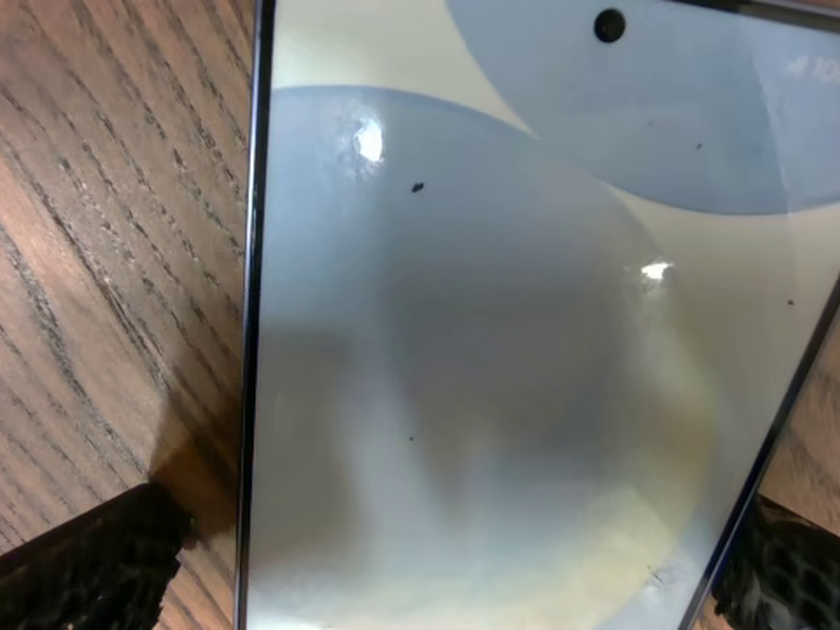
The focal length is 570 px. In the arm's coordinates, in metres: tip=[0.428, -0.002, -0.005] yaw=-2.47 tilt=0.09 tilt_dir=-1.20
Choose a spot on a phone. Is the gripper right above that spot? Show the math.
Phone: at (574, 184)
Where the gripper would land: (447, 517)
Gap right in the picture ≈ 0.016 m
Gap up in the picture ≈ 0.055 m
Picture right, in the arm's axes = (cos(yaw), sin(yaw)) = (cos(-2.47), sin(-2.47)) = (-0.783, -0.622)
Picture up, in the arm's axes = (-sin(yaw), cos(yaw)) = (0.622, -0.783)
Move = gap right × picture right + gap up × picture up = 0.016 × (-0.783, -0.622) + 0.055 × (0.622, -0.783) = (0.022, -0.053) m
New position = tip + move = (0.428, -0.002) + (0.022, -0.053) = (0.450, -0.055) m
Length of the move = √(0.022² + (-0.053)²) = 0.057 m
Lined up (within 0.02 m)? 0.057 ≥ 0.02, so no
